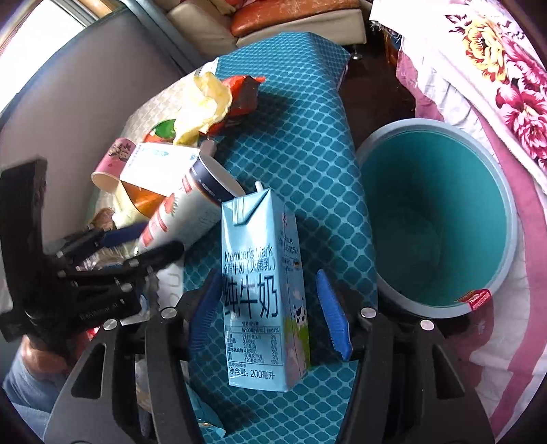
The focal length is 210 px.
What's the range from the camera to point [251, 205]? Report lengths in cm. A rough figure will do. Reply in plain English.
The depth is 12 cm.
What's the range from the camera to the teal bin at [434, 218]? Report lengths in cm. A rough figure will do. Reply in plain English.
The depth is 33 cm.
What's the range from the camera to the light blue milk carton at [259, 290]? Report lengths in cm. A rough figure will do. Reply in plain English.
The depth is 11 cm.
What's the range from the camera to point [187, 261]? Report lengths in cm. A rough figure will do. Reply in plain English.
The depth is 20 cm.
